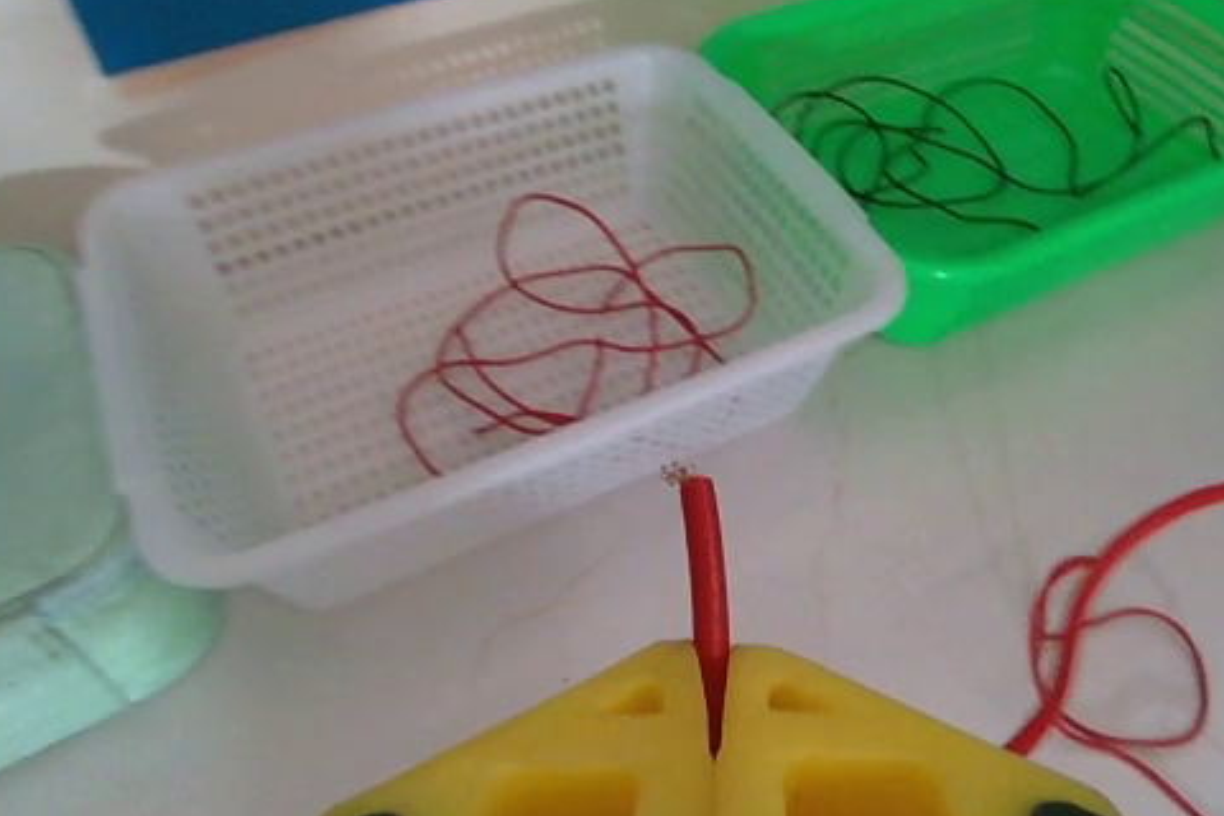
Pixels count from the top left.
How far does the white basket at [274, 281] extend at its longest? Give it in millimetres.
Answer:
350
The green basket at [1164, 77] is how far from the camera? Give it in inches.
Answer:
28.5
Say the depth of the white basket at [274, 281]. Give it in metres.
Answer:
0.569
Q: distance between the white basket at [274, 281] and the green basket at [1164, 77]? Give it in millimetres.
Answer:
620
